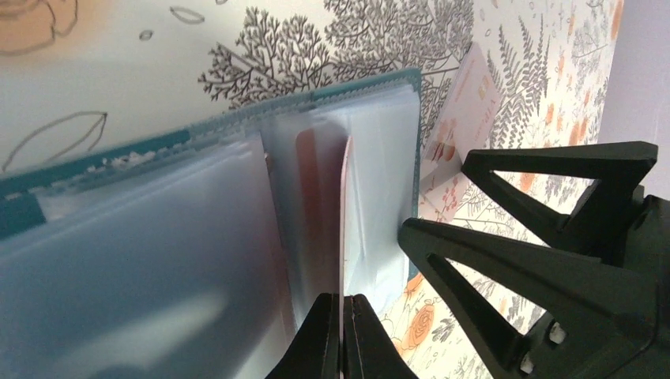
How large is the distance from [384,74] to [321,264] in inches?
3.02

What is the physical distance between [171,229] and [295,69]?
0.059m

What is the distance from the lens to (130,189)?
0.070m

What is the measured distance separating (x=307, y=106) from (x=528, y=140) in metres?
0.236

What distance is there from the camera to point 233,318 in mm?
98

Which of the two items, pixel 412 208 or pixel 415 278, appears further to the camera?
pixel 415 278

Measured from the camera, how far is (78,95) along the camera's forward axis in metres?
0.070

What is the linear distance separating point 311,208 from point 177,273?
0.143 feet

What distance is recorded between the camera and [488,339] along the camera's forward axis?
128 mm

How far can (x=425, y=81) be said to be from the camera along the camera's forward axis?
15.6 cm

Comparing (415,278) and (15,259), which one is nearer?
(15,259)

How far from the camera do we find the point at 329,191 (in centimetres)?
11.2

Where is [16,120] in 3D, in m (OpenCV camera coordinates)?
(-0.060, -0.013, 0.064)

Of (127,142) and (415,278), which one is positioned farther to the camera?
(415,278)

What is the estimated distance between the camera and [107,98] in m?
0.073

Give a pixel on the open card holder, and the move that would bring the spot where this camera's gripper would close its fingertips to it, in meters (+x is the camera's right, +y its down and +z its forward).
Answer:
(316, 98), offset (-0.008, -0.063, 0.014)

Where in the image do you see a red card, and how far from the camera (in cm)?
(344, 213), 11.5 cm

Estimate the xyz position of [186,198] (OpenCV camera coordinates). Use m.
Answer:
(-0.034, 0.002, 0.078)

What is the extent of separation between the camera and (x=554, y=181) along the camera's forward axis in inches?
14.27
